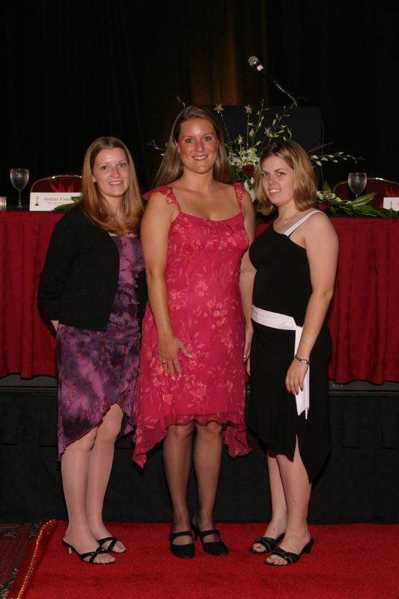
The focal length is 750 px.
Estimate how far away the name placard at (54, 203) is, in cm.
316.2
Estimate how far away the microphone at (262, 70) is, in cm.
358.1
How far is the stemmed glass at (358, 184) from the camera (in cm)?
331.1
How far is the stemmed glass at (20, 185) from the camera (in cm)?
343.8
